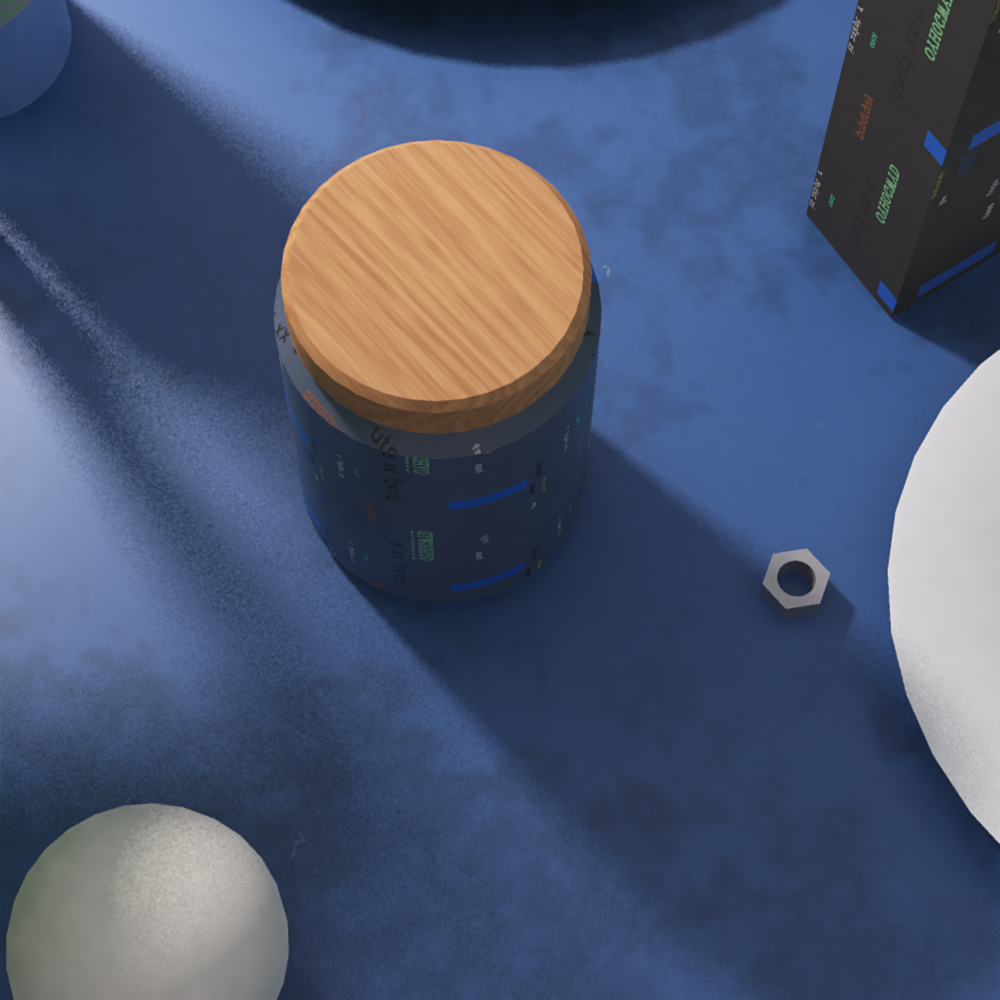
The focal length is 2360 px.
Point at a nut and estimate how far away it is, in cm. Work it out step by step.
Location: (802, 567)
Opposite edges: (782, 619), (806, 549)
Size in the image = √((806 - 782)² + (619 - 549)²) = 74 px
Real size ≈ 2.0 cm
Distance = focal length · real size / size in the image = 2360 · 2.0 / 74 = 63.8 cm
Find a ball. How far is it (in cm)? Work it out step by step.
Location: (148, 913)
Opposite edges: (14, 901), (281, 901)
Size in the image = 281 - 14 = 267 px
Real size ≈ 6.2 cm
Distance = focal length · real size / size in the image = 2360 · 6.2 / 267 = 54.8 cm
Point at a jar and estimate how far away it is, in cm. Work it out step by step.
Location: (439, 367)
Opposite edges: (279, 356), (594, 386)
Size in the image = √((594 - 279)² + (386 - 356)²) = 316 px
Real size ≈ 7.5 cm
Distance = focal length · real size / size in the image = 2360 · 7.5 / 316 = 56.0 cm
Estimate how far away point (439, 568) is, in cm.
60.5
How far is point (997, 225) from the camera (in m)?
0.657
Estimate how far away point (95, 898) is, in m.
0.534
